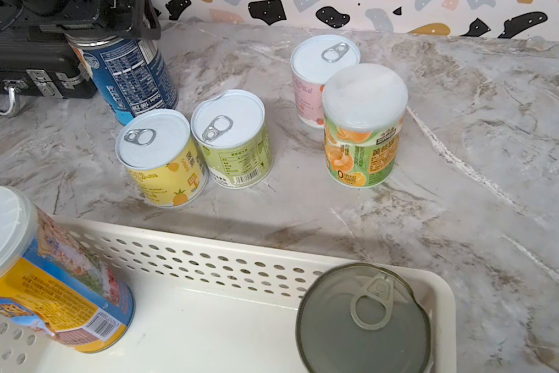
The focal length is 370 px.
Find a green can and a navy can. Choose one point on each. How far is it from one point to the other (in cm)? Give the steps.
Green can: pixel (227, 124), depth ~ 36.6 cm
Navy can: pixel (125, 62), depth ~ 39.2 cm
Offset in the image plane ~ 13.1 cm
Depth offset = 39.2 - 36.6 = 2.6 cm
Total distance = sqrt(offset in the image plane**2 + depth offset**2) = sqrt(13.1**2 + 2.6**2) = 13.4 cm
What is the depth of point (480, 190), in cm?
36.6
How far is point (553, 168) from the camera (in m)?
0.370
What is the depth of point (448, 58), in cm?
46.7
